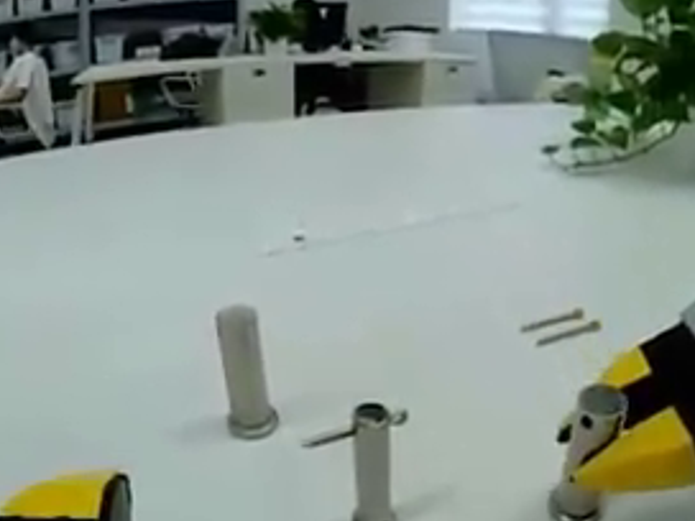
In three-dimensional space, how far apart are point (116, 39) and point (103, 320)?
Around 519 centimeters.
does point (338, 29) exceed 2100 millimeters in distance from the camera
Yep.
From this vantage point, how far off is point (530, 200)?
Around 59 centimeters.
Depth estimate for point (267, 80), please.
Around 288 centimeters.
